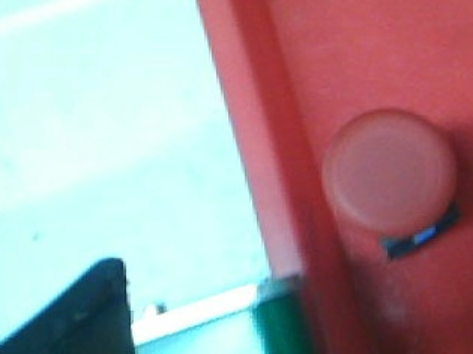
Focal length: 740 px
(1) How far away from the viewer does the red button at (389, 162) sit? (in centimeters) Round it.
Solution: 21 cm
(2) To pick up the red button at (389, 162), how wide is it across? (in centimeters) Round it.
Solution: 4 cm
